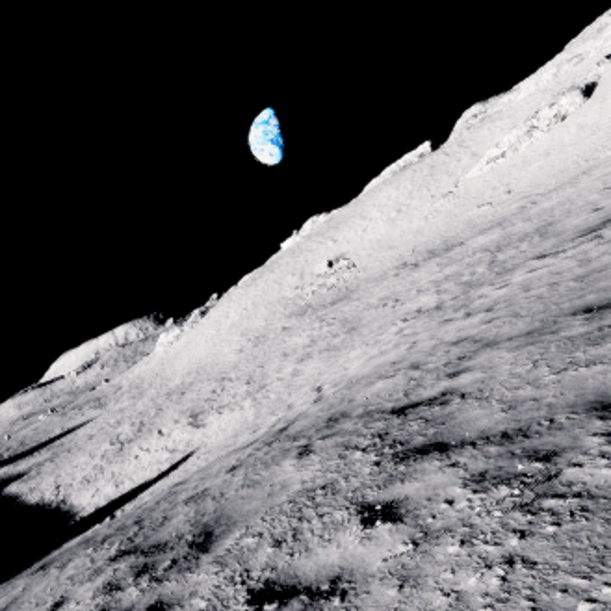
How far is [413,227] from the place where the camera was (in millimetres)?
64620

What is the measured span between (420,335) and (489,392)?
11861 mm

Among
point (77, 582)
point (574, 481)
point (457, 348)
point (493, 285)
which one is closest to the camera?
point (574, 481)

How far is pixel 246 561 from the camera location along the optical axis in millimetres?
4749

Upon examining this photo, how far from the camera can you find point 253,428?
26.8 m

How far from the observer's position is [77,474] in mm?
46749

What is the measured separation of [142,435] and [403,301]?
25.4m

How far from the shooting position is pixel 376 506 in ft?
15.1

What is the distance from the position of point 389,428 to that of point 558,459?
3.02 m

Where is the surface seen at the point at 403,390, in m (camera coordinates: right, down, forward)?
(1.46, 1.34, 9.05)

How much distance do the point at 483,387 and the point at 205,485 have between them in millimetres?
5271

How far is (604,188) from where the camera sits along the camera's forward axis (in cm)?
3574

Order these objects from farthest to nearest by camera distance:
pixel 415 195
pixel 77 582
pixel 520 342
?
1. pixel 415 195
2. pixel 520 342
3. pixel 77 582

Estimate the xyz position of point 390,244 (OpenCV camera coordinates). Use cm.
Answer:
(871, -601, 6462)

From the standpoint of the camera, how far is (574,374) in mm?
5706

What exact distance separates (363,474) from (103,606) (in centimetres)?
280

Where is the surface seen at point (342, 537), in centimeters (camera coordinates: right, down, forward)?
(27, 175, 429)

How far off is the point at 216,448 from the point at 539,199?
31.6m

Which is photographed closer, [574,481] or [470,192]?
[574,481]

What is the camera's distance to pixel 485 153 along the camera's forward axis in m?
67.3

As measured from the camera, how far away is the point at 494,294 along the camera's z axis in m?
17.8

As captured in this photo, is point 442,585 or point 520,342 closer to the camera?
point 442,585

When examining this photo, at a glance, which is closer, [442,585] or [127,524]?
[442,585]
